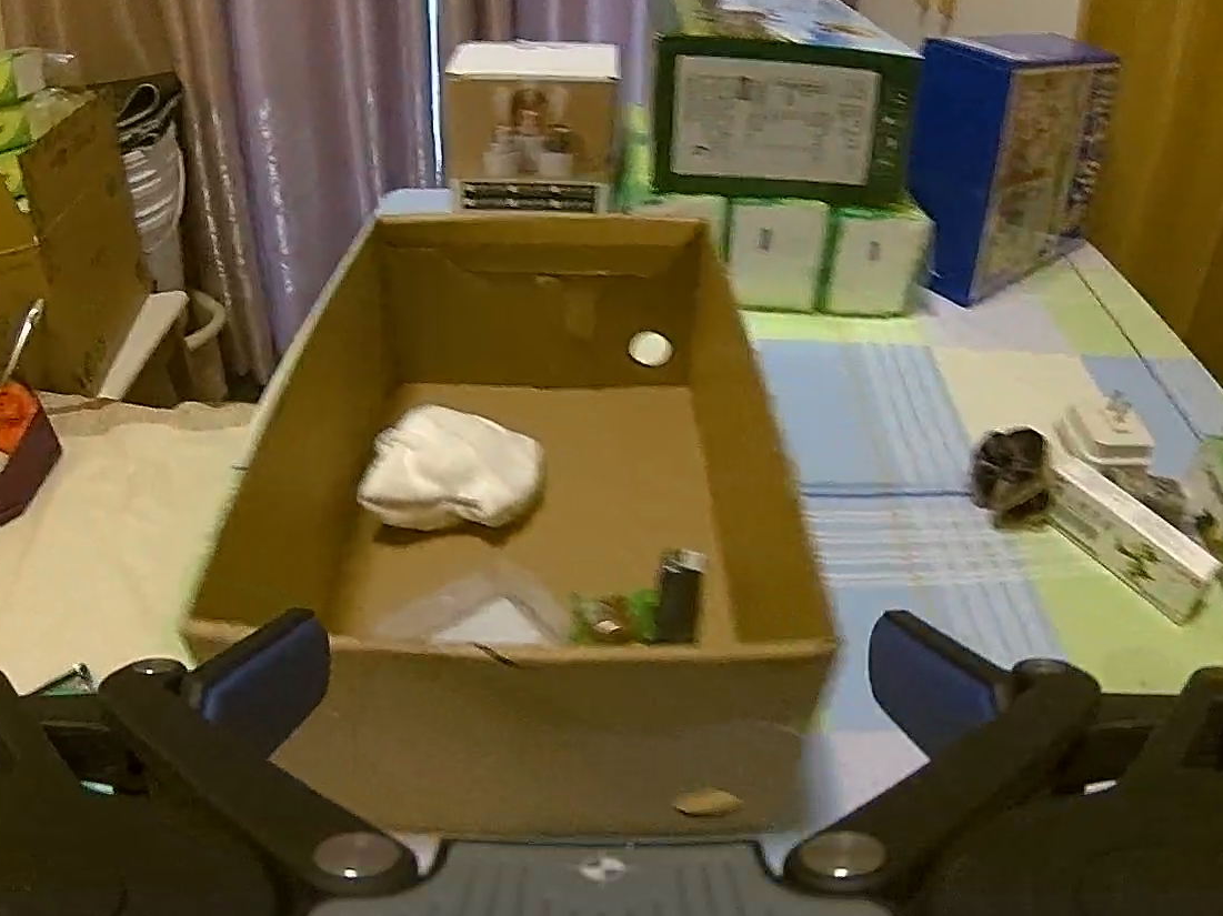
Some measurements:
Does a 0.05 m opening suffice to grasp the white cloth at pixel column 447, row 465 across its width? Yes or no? No.
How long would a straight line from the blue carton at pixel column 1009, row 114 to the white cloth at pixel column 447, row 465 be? Around 0.519 m.
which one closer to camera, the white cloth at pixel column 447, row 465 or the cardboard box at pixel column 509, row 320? The white cloth.
